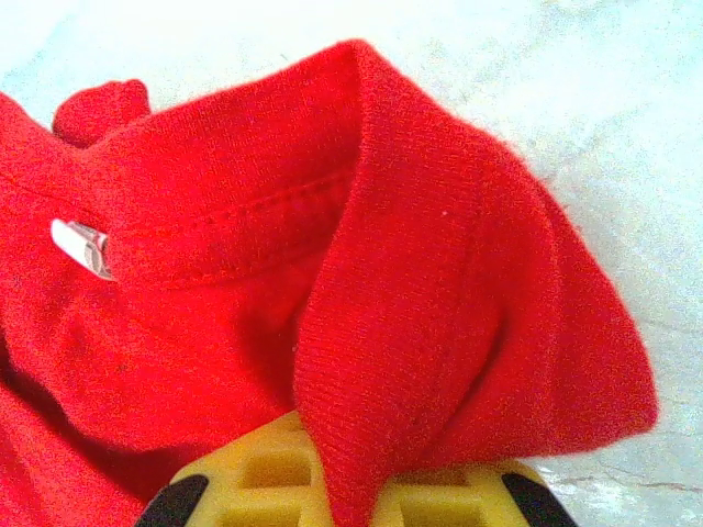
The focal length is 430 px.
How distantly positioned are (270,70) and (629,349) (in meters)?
0.130

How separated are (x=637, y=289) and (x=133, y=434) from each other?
0.137 metres

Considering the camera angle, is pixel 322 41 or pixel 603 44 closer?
pixel 603 44

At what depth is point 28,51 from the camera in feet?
0.635

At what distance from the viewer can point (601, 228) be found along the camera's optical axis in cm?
10.8

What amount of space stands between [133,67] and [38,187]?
7.1 centimetres

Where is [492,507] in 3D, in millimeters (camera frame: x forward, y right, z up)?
(56, 19, -32)

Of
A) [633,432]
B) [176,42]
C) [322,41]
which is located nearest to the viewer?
[633,432]

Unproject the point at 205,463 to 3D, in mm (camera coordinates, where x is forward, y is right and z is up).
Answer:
(67, -22, -31)

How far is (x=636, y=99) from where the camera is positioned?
103mm

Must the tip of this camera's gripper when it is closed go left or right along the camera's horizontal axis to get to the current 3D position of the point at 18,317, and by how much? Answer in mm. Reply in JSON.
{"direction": "left", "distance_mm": 98}

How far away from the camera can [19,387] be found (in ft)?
0.430

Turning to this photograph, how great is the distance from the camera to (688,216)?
10.1 cm

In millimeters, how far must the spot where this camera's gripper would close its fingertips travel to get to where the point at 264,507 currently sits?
37

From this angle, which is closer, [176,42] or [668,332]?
[668,332]

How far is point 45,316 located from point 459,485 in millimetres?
122

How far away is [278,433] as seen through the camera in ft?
0.252

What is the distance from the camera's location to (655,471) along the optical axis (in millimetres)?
109

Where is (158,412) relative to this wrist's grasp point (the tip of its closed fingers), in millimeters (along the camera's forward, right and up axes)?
(20, -51, -4)

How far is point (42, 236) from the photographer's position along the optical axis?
12.6 cm

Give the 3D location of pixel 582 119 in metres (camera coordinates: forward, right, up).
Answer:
(0.108, 0.059, 0.037)

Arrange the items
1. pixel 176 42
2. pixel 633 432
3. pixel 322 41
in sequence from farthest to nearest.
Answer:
1. pixel 176 42
2. pixel 322 41
3. pixel 633 432

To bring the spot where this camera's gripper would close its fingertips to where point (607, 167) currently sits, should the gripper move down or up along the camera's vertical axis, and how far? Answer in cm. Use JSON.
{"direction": "up", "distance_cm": 5.9}

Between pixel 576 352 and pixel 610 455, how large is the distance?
0.049 meters

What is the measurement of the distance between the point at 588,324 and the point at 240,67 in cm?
13.2

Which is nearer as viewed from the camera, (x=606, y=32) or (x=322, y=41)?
(x=606, y=32)

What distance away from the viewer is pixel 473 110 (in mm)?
118
